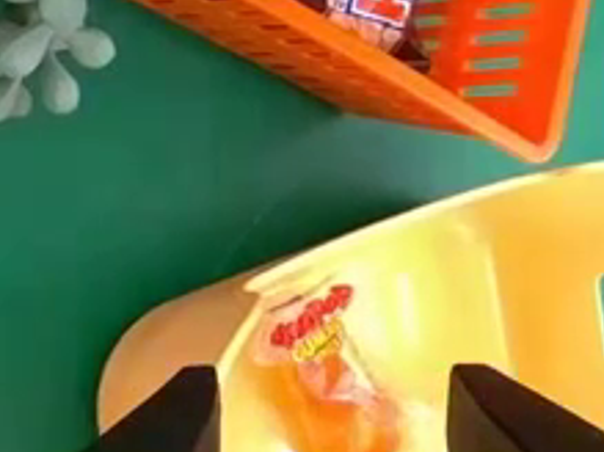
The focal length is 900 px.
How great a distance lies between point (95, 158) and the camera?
202 mm

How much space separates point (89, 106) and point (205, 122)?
32 mm

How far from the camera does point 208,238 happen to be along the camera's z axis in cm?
22.3

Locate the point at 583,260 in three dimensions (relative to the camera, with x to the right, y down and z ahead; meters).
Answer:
(0.078, 0.010, 0.259)

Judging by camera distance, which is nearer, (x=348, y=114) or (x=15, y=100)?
(x=15, y=100)

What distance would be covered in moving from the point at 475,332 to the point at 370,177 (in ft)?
0.197

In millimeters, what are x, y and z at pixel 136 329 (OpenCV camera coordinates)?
(-37, 23, 198)

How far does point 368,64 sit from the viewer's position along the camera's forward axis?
176 mm

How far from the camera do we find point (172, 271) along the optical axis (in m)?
0.216

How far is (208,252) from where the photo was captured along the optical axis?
22.3cm

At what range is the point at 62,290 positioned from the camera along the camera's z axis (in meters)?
0.198

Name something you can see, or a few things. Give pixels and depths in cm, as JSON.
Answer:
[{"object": "yellow tray", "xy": [539, 268], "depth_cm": 26.9}]

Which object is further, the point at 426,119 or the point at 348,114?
the point at 348,114

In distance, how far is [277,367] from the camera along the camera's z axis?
0.720 feet

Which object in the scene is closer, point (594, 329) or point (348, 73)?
point (348, 73)

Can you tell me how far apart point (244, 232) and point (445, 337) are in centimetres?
7.7

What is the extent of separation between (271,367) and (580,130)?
16.3 cm

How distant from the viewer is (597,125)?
33.1cm
